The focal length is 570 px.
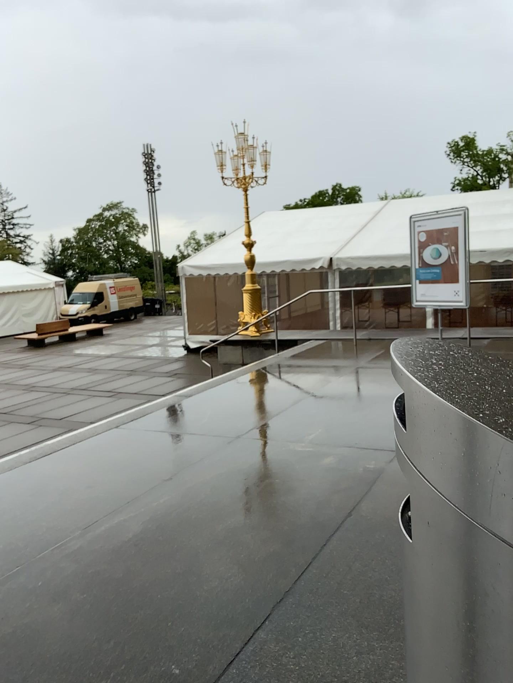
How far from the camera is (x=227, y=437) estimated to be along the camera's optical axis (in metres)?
4.72

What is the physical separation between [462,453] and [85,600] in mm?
2312

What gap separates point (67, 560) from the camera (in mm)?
2920

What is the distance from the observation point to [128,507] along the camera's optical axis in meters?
3.51

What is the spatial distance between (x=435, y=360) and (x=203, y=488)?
2.96 meters

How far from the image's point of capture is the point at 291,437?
4.60 m

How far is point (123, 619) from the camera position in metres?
2.41

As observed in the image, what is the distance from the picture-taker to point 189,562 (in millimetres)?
2816

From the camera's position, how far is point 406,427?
35.2 inches

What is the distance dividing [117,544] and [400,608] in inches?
59.8

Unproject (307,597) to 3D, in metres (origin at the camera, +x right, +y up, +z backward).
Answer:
(0.21, -1.11, -2.46)

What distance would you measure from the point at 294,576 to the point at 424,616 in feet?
6.19

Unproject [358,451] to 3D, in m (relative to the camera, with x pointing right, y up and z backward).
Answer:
(0.75, -0.83, -4.25)

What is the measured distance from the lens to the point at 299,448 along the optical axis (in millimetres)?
4336

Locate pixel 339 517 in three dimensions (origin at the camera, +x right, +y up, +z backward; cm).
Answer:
(46, -99, -318)

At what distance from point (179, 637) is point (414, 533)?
1.64 m

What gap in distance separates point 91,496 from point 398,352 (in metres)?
3.17

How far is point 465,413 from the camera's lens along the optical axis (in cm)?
78
